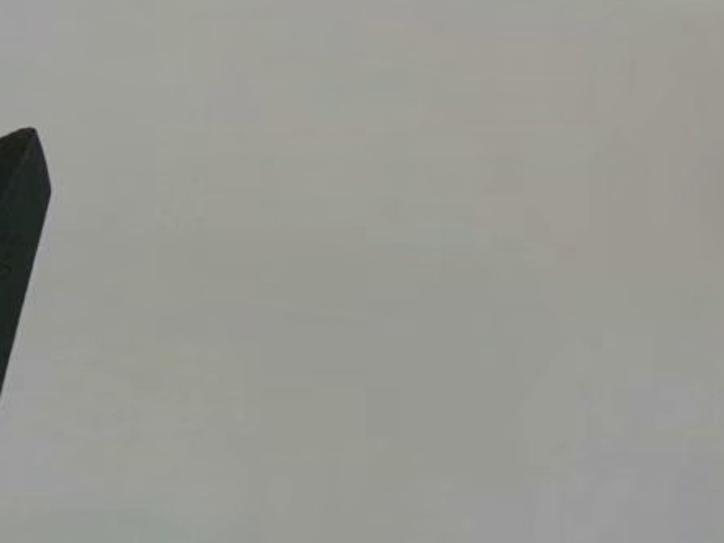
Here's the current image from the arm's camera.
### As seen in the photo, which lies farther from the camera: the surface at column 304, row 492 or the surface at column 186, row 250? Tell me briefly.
The surface at column 186, row 250 is the farther one.

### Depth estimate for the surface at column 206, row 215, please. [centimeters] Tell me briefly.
The surface at column 206, row 215 sits about 45.0 cm away.

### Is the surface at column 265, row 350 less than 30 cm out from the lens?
no

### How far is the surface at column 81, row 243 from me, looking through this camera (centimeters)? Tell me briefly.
Close to 43.1 cm.

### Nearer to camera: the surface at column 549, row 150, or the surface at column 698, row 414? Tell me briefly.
It looks like the surface at column 698, row 414 is nearer.

